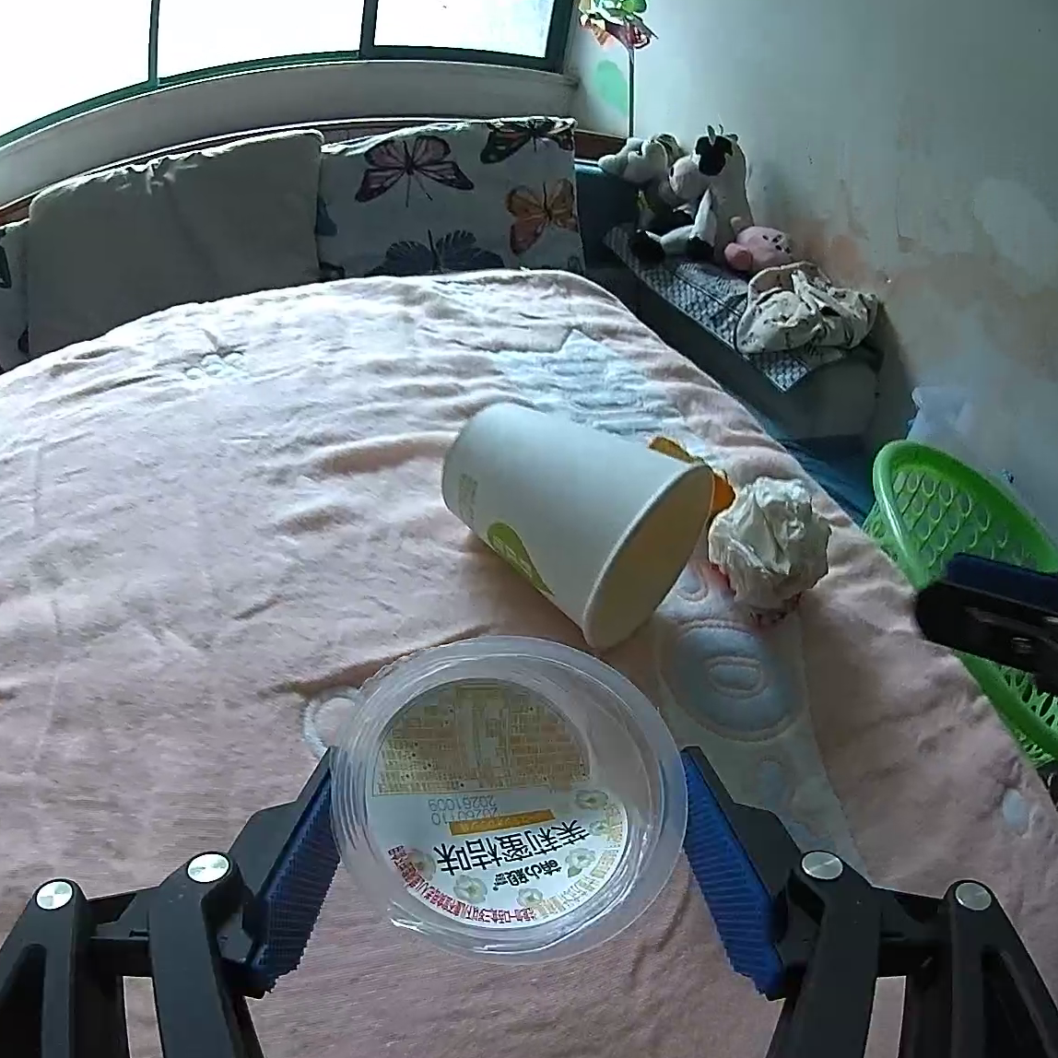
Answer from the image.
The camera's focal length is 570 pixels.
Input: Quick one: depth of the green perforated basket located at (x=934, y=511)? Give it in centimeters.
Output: 37.6
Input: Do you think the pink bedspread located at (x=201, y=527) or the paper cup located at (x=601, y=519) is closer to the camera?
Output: paper cup
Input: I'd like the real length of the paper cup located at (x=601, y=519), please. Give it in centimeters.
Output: 9.5
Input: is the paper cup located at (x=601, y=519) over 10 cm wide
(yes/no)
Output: No.
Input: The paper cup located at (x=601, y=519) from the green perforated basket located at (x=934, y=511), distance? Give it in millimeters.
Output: 395
